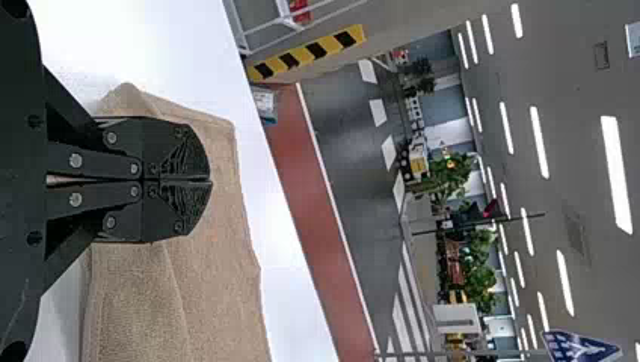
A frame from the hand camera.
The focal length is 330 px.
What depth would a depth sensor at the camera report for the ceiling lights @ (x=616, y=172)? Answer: 3.28 metres
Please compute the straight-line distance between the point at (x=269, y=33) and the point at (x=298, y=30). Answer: 0.20 metres
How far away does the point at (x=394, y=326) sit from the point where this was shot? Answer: 4.38 metres
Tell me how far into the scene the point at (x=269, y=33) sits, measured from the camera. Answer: 2.01 metres
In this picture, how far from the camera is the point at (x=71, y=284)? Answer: 0.22 metres
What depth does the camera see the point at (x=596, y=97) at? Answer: 3.40 metres
